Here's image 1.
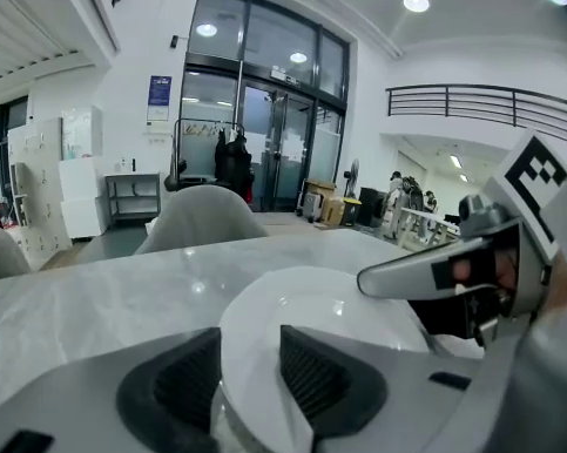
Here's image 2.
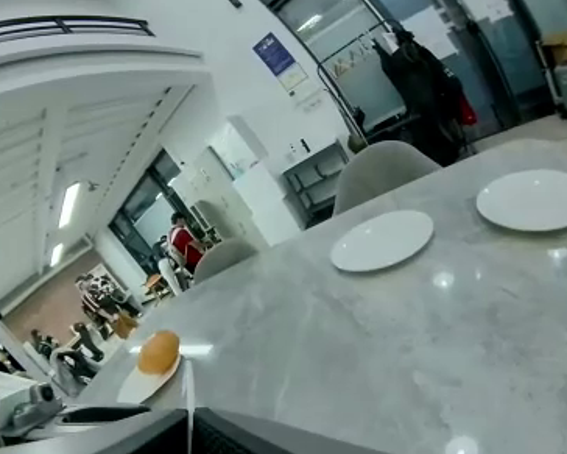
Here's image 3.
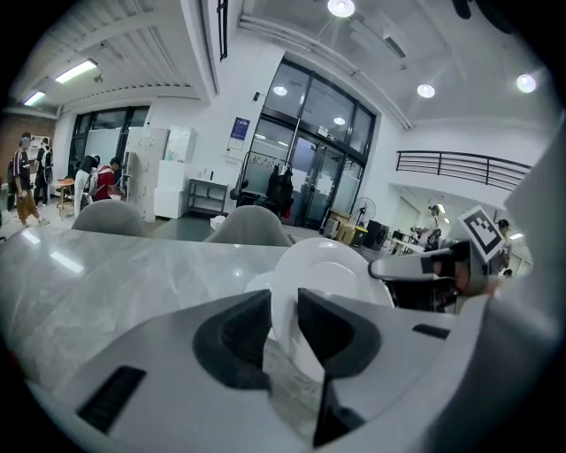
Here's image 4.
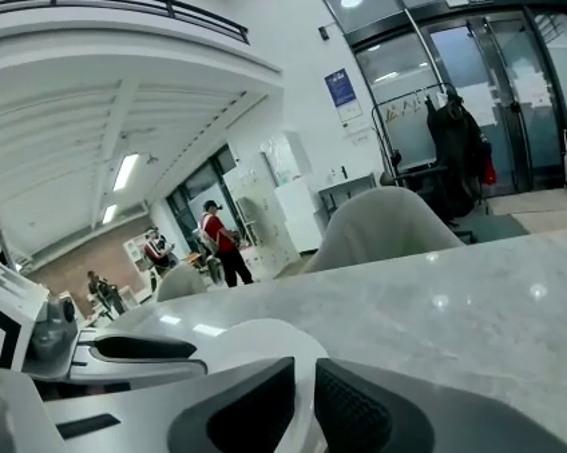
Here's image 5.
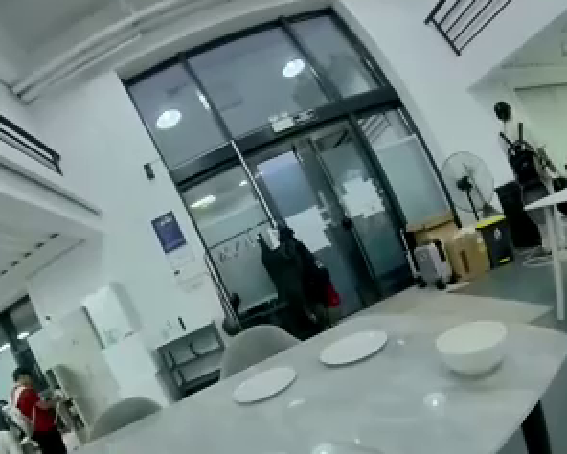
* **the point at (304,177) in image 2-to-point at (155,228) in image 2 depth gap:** 1.4 metres
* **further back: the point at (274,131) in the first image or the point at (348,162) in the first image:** The point at (348,162) in the first image
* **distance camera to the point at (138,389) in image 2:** 0.3 metres
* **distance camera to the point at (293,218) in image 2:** 2.9 metres
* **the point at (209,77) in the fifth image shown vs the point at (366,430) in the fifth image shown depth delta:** 4.0 metres
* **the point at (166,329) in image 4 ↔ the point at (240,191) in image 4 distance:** 3.1 metres
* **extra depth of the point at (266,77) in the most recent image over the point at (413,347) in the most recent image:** 3.9 metres
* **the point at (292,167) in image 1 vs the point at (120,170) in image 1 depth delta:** 1.9 metres
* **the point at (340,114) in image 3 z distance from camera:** 3.1 metres
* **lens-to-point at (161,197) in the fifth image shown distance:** 3.4 metres
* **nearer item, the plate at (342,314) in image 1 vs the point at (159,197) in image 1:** The plate at (342,314) in image 1
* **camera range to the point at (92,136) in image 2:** 2.3 metres
